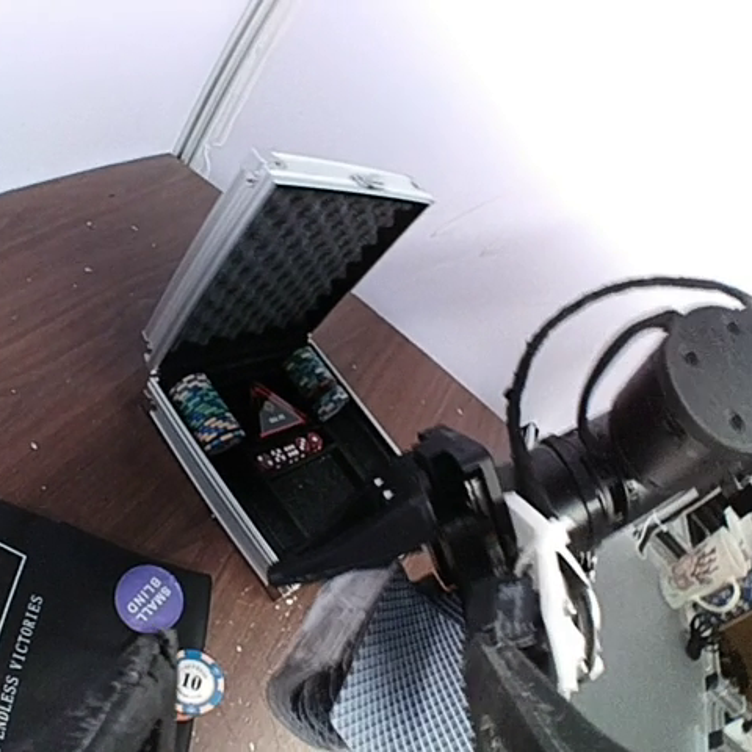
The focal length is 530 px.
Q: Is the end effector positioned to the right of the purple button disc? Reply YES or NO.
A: YES
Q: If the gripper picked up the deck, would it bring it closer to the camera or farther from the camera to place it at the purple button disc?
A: farther
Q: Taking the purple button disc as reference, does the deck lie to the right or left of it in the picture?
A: right
